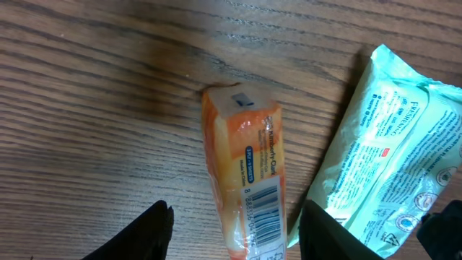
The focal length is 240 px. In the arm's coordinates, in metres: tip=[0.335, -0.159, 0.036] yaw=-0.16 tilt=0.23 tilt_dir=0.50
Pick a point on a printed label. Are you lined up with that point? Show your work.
Printed label: pixel (260, 196)
Where the gripper would land: (229, 214)
Gap right in the image ≈ 0.010 m
Gap up in the image ≈ 0.013 m
Image right, in the arm's axes = (cos(yaw), sin(yaw)) = (cos(-0.16), sin(-0.16)) = (0.987, -0.159)
Image up, in the arm's axes = (-sin(yaw), cos(yaw)) = (0.159, 0.987)
Move = gap right * image right + gap up * image up = 0.010 * (0.987, -0.159) + 0.013 * (0.159, 0.987) = (0.012, 0.011) m
Goal = tip + move = (0.335, -0.159) + (0.012, 0.011) = (0.347, -0.148) m
Distance to move = sqrt(0.012^2 + 0.011^2) = 0.016 m
Lined up (within 0.02 m)? 0.016 < 0.02, so yes
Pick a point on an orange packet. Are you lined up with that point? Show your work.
Orange packet: pixel (241, 113)
Where the gripper would land: (229, 214)
Gap right in the image ≈ 0.002 m
Gap up in the image ≈ 0.044 m
Image right, in the arm's axes = (cos(yaw), sin(yaw)) = (cos(-0.16), sin(-0.16)) = (0.987, -0.159)
Image up, in the arm's axes = (-sin(yaw), cos(yaw)) = (0.159, 0.987)
Move = gap right * image right + gap up * image up = 0.002 * (0.987, -0.159) + 0.044 * (0.159, 0.987) = (0.009, 0.043) m
Goal = tip + move = (0.335, -0.159) + (0.009, 0.043) = (0.344, -0.116) m
Distance to move = sqrt(0.009^2 + 0.043^2) = 0.044 m
Lined up (within 0.02 m)? 0.044 >= 0.02, so no
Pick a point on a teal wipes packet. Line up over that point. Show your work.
Teal wipes packet: pixel (392, 162)
Where the gripper would land: (229, 214)
Gap right in the image ≈ 0.095 m
Gap up in the image ≈ 0.005 m
Image right, in the arm's axes = (cos(yaw), sin(yaw)) = (cos(-0.16), sin(-0.16)) = (0.987, -0.159)
Image up, in the arm's axes = (-sin(yaw), cos(yaw)) = (0.159, 0.987)
Move = gap right * image right + gap up * image up = 0.095 * (0.987, -0.159) + 0.005 * (0.159, 0.987) = (0.095, -0.010) m
Goal = tip + move = (0.335, -0.159) + (0.095, -0.010) = (0.430, -0.169) m
Distance to move = sqrt(0.095^2 + (-0.010)^2) = 0.096 m
Lined up before the move (within 0.02 m)? 0.096 >= 0.02, so no
